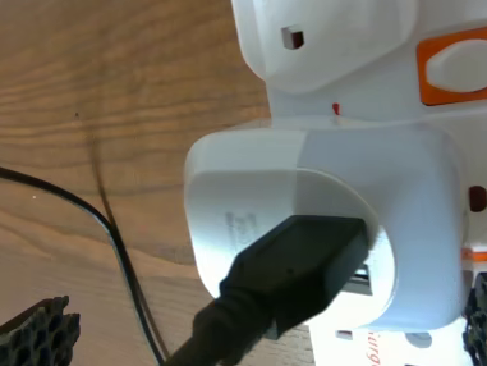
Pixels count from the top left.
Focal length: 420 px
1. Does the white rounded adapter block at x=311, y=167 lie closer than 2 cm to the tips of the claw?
no
